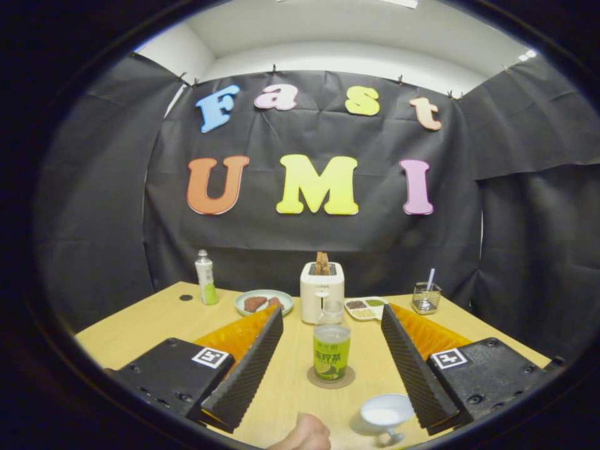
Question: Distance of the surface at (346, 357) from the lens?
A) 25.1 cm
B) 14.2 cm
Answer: A)

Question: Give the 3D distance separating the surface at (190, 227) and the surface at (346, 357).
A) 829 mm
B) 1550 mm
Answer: A)

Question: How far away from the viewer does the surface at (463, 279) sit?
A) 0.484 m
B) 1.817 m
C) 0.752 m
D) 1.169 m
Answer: C)

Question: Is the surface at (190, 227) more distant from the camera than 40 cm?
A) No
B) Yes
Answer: B)

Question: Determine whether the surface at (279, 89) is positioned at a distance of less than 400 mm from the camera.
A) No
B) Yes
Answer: A)

